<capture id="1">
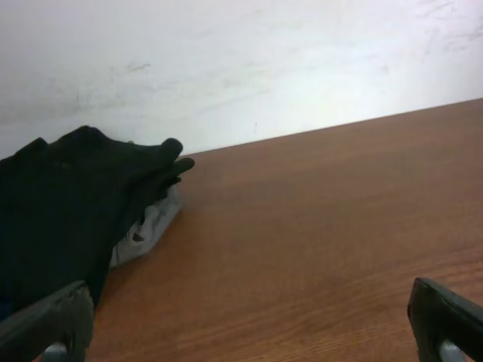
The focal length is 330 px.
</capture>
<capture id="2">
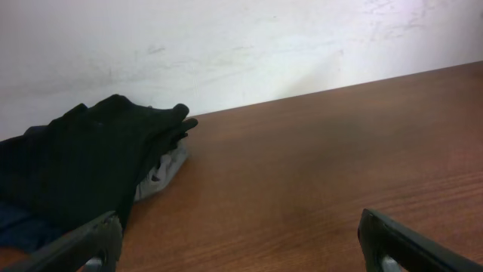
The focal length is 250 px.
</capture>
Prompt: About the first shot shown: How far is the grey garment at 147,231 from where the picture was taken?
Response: 14.9 inches

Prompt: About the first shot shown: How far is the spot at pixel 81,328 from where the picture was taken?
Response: 3.5 inches

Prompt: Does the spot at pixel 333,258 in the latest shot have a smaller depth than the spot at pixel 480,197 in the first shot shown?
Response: Yes

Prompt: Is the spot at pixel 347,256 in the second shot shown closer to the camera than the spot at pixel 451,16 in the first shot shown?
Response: Yes

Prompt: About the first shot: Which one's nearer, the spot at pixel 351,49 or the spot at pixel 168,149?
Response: The spot at pixel 168,149

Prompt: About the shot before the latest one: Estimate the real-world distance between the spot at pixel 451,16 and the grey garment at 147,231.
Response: 25.8 inches

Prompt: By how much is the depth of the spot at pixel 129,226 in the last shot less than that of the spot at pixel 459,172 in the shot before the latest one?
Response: 4.8 inches

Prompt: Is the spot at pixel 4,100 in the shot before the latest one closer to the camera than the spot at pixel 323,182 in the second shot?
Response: No

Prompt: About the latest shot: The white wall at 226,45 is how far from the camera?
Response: 21.9 inches

